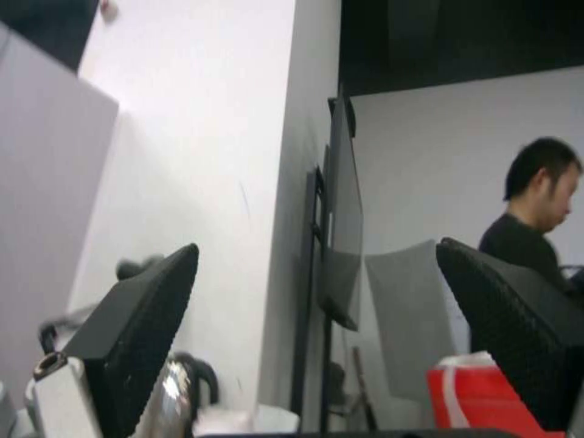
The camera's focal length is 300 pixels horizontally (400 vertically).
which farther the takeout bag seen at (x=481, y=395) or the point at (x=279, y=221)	The point at (x=279, y=221).
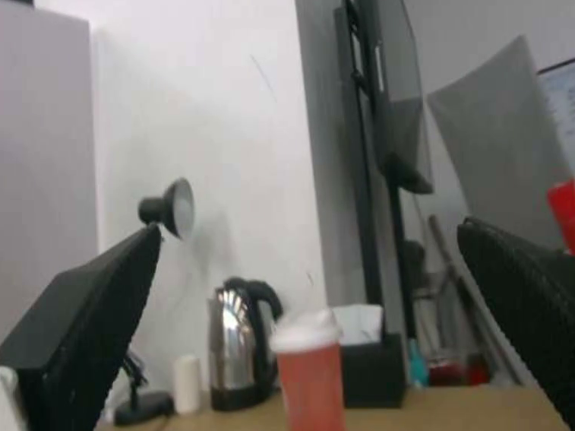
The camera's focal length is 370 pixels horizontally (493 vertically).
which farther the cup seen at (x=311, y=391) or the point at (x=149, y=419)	The point at (x=149, y=419).
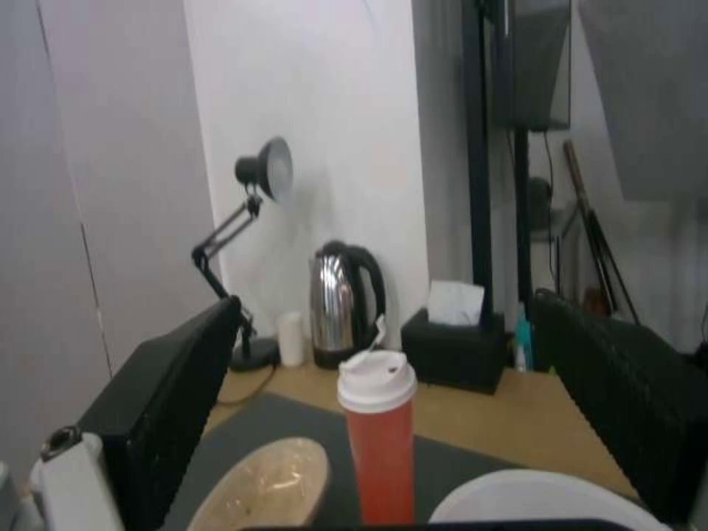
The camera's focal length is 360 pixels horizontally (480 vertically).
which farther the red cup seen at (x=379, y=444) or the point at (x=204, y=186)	The point at (x=204, y=186).
